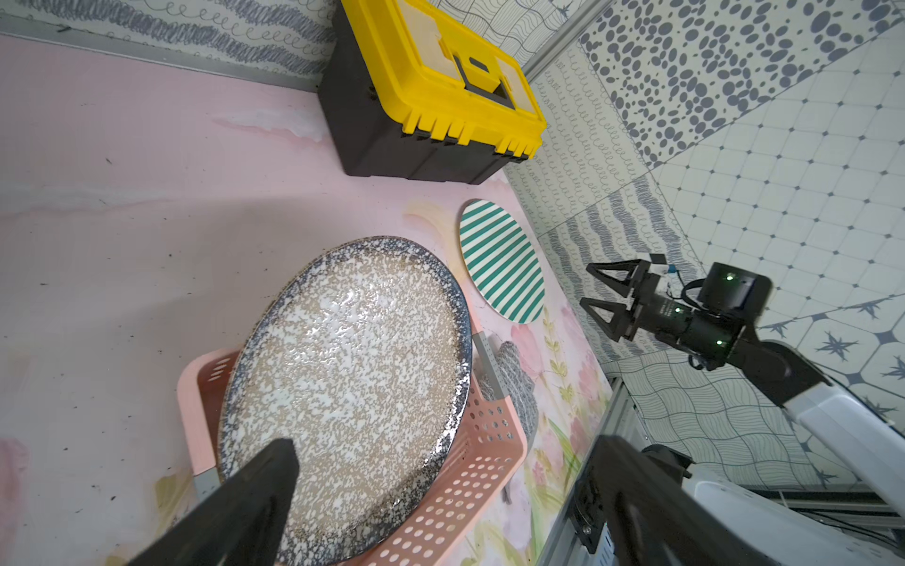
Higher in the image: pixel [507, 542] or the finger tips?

The finger tips

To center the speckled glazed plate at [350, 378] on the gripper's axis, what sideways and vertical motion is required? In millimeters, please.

Left 86 mm; down 116 mm

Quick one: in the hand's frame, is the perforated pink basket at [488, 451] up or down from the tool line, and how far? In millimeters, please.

Down 274 mm

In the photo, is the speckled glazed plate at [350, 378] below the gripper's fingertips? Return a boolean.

False

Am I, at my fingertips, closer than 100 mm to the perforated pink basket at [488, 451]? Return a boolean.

False

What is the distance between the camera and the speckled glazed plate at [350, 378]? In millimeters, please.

~284 mm

